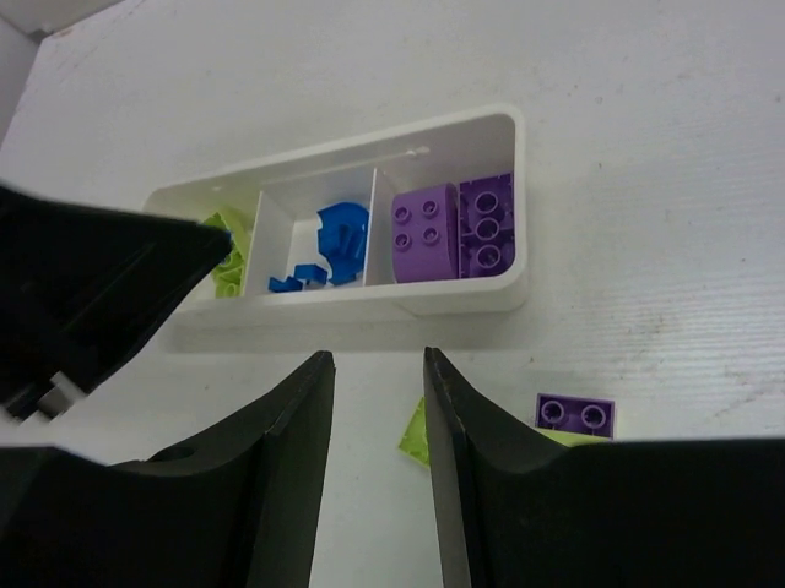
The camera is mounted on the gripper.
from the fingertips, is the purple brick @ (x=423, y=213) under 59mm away no
